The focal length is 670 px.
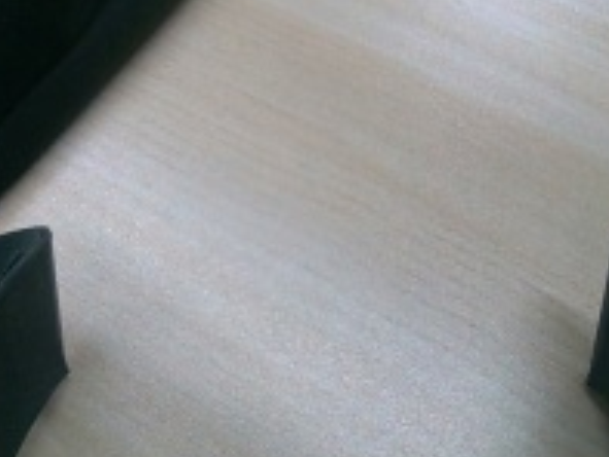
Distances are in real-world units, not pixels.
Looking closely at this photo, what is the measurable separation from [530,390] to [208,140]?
0.072 m

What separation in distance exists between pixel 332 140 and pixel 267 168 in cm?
1.4

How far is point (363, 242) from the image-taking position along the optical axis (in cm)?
12.1

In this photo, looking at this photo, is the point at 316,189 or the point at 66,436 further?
the point at 316,189

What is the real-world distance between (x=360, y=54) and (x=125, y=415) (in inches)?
3.33

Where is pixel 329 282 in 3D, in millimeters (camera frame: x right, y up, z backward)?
(4, -9, -117)

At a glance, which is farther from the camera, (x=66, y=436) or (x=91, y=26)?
(x=91, y=26)

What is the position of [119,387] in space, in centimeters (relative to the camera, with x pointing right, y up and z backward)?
(-3.0, -2.6, -10.7)

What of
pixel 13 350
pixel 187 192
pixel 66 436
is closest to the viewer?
pixel 13 350

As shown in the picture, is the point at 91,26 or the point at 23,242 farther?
the point at 91,26

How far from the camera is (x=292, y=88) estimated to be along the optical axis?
0.444ft

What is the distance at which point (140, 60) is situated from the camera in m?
0.137

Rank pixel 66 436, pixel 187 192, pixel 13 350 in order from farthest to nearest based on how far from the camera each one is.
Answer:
pixel 187 192
pixel 66 436
pixel 13 350

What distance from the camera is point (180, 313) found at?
0.113 metres

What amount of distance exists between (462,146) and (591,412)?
5.2 centimetres

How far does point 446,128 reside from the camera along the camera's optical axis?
133mm

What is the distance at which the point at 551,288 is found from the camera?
0.119m

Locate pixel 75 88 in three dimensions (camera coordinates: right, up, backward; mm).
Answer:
(-46, 28, -131)

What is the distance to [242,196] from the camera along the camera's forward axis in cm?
12.4

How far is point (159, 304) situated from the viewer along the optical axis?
0.114m

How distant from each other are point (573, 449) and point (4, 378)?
0.084 metres

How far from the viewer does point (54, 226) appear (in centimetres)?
11.9

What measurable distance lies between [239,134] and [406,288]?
4.3 centimetres
